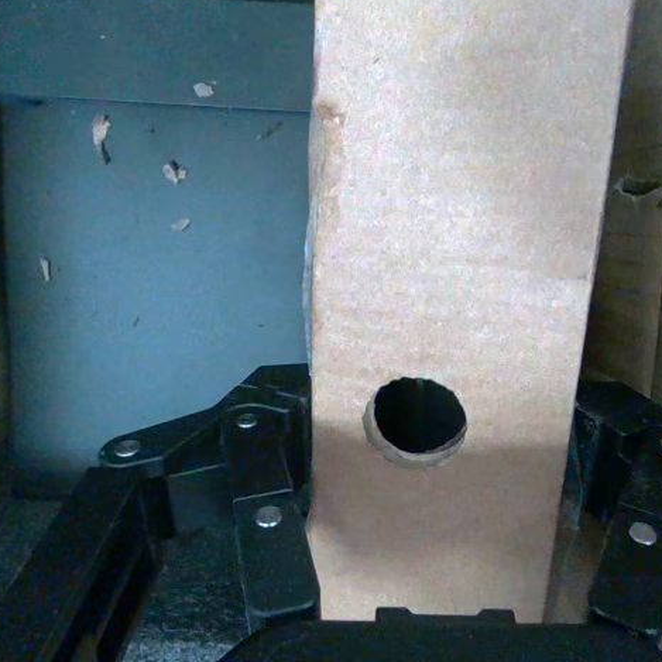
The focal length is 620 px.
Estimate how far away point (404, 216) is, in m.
0.114
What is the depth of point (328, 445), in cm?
12.3
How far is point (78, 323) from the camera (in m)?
0.274
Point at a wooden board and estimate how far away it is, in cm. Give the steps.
Pixel: (467, 75)
Opposite edges: (311, 295), (586, 305)
Size in pixels = sqrt((586 - 311)**2 + (305 - 295)**2) = 275 px
Real size ~ 5.2 cm
Distance from the camera = focal length * real size / size in pixels = 620 * 5.2 / 275 = 11.7 cm
